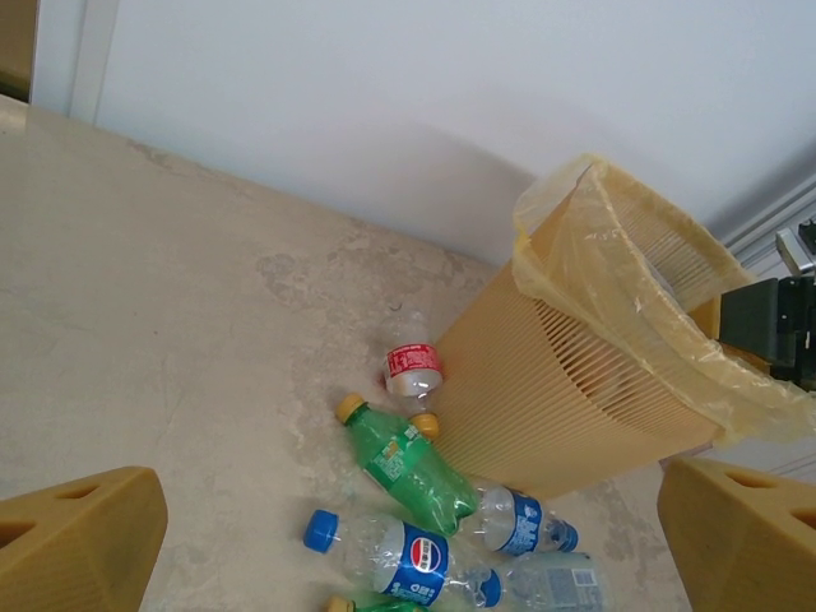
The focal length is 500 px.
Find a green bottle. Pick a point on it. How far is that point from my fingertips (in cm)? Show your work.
Where the fingertips would meet: pixel (407, 484), depth ≈ 9.4 cm
Green bottle: pixel (395, 453), depth ≈ 45.5 cm
Ahead = object depth - fingertip depth = 45.5 - 9.4 = 36.1 cm
Right of the fingertips ≈ -0.7 cm
Down from the fingertips ≈ 10.3 cm
Straight-line distance = sqrt(ahead^2 + right^2 + down^2) = sqrt(36.1^2 + (-0.7)^2 + 10.3^2) = 37.5 cm
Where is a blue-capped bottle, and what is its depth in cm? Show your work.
Pixel: (386, 555)
Edges: (306, 529), (480, 585)
Apparent span = sqrt((480 - 306)^2 + (585 - 529)^2) = 183 px
Actual span ≈ 15.1 cm
Depth = focal length * actual span / apparent span = 500 * 15.1 / 183 = 41.3 cm
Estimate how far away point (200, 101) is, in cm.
58.5
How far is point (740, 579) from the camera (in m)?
0.072
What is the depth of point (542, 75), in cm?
62.5
